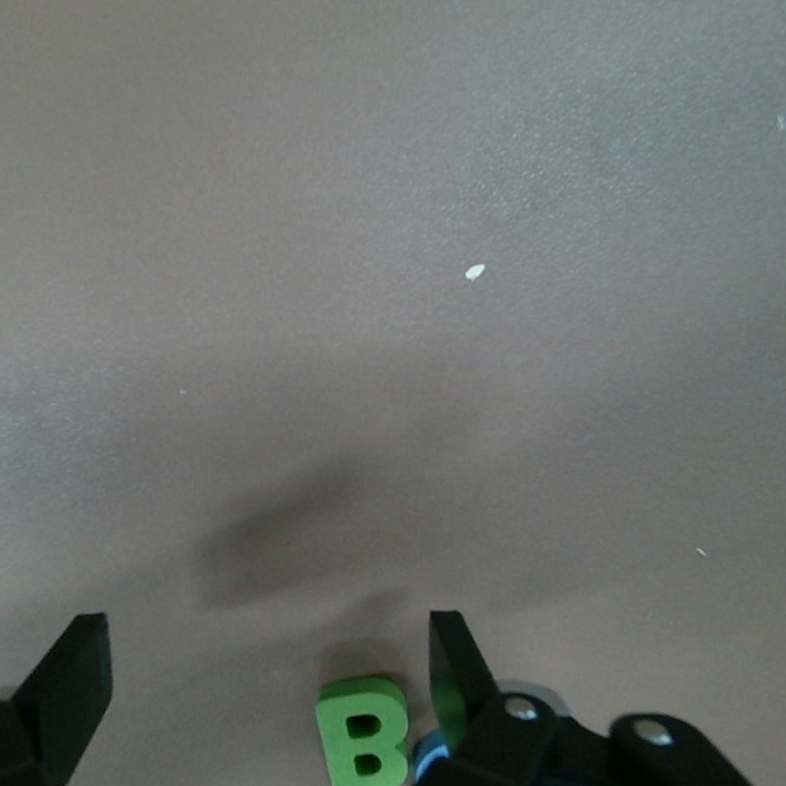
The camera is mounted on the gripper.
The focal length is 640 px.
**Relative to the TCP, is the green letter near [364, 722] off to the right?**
Yes

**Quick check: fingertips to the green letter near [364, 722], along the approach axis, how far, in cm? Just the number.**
1.7

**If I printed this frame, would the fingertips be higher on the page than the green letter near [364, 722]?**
Yes

